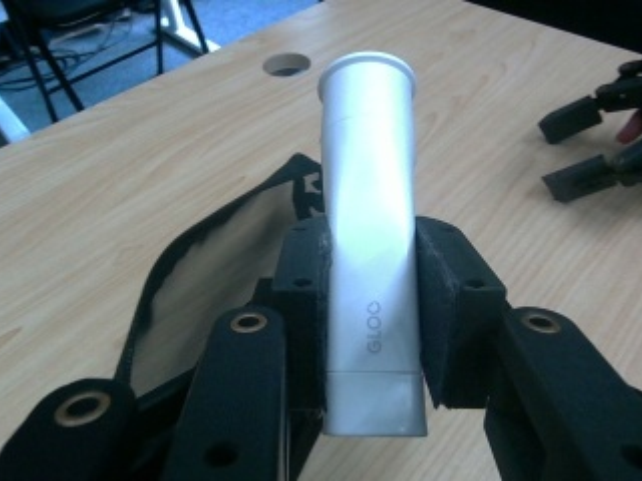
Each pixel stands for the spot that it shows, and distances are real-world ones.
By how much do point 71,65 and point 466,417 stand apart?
74.22 inches

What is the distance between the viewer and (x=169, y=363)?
24.0cm

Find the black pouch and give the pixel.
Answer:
(207, 263)

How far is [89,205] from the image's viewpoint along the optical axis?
328mm

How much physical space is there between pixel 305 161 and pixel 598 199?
21.3 cm

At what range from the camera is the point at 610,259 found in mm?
271

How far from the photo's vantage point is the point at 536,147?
34.4 centimetres

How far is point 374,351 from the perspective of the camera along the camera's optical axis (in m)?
0.092

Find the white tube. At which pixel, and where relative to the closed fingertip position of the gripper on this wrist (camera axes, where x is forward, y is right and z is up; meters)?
[370, 249], offset (-0.014, -0.001, 0.006)

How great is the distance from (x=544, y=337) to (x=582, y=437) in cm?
2.1

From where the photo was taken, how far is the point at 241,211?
0.222 metres

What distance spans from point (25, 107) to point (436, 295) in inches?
73.35

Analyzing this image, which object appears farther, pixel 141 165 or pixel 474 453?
pixel 141 165

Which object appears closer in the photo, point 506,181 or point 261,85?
point 506,181

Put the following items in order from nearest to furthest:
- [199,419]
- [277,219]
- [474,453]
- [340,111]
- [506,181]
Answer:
[199,419], [340,111], [474,453], [277,219], [506,181]

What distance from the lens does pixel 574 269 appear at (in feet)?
0.878

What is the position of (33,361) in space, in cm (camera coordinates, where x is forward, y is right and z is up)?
(24.8, -16.3, -6.9)

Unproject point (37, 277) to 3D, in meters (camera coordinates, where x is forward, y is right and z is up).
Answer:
(0.286, -0.185, -0.024)

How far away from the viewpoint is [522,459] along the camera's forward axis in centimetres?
6.5
